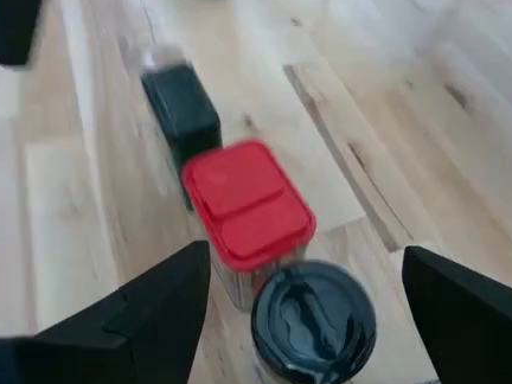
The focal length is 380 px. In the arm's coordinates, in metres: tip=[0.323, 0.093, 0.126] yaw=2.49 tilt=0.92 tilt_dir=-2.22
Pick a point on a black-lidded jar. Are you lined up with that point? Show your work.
Black-lidded jar: pixel (312, 318)
Where the gripper would land if lowered vertically: (302, 295)
Offset right in the image: about 0.003 m
Offset up in the image: about -0.009 m
Image right, in the arm's axes = (cos(yaw), sin(yaw)) = (cos(2.49), sin(2.49)) = (-0.795, 0.606)
Image up, in the arm's axes = (-sin(yaw), cos(yaw)) = (-0.606, -0.795)
Move = offset right * image right + offset up * image up = 0.003 * (-0.795, 0.606) + (-0.009) * (-0.606, -0.795) = (0.003, 0.009) m
Target = tip + move = (0.323, 0.093) + (0.003, 0.009) = (0.326, 0.102) m
Length of the move = sqrt(0.003^2 + 0.009^2) = 0.009 m
Lined up (within 0.02 m)? 0.009 < 0.02, so yes
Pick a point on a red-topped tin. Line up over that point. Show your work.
Red-topped tin: pixel (254, 211)
Where the gripper would land if lowered vertically: (302, 295)
Offset right in the image: about -0.020 m
Offset up in the image: about 0.046 m
Image right, in the arm's axes = (cos(yaw), sin(yaw)) = (cos(2.49), sin(2.49)) = (-0.795, 0.606)
Image up, in the arm's axes = (-sin(yaw), cos(yaw)) = (-0.606, -0.795)
Move = offset right * image right + offset up * image up = -0.020 * (-0.795, 0.606) + 0.046 * (-0.606, -0.795) = (-0.012, -0.049) m
Target = tip + move = (0.323, 0.093) + (-0.012, -0.049) = (0.311, 0.044) m
Length of the move = sqrt((-0.012)^2 + (-0.049)^2) = 0.050 m
Lined up already (within 0.02 m)? 0.050 >= 0.02, so no
